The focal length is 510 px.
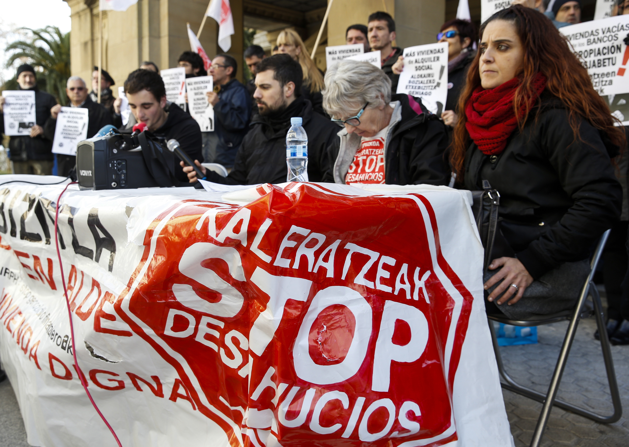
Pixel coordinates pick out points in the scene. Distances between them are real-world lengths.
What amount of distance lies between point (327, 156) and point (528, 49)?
1457mm

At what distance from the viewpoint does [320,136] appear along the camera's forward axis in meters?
3.37

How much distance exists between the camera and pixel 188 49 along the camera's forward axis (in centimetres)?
990

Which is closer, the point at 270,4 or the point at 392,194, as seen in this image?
the point at 392,194

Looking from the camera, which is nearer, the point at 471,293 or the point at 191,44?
the point at 471,293

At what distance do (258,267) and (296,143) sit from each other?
2086 mm

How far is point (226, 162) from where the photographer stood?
5449 millimetres

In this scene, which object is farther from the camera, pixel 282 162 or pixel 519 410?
pixel 282 162

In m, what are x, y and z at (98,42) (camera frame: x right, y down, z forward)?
(-4.48, -3.75, 10.65)

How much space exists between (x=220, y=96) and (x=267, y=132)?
2.06m

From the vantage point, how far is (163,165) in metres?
2.54

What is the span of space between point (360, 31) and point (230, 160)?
186 centimetres

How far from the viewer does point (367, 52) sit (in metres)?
4.71

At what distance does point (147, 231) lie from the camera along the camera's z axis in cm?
140

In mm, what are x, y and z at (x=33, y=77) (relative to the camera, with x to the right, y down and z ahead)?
(-3864, -2010, 7051)

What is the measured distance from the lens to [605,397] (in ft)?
8.27

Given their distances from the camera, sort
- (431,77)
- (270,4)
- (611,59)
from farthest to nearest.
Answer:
(270,4), (431,77), (611,59)

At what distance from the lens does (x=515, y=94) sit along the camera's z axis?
1946 mm

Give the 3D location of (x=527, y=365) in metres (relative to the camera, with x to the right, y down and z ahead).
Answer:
(1.22, 0.81, 2.95)

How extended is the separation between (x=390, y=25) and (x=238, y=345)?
4.08 metres

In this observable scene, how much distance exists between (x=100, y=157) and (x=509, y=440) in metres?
1.96

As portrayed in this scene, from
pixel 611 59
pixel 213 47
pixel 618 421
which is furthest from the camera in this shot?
pixel 213 47

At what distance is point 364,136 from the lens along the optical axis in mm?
2857
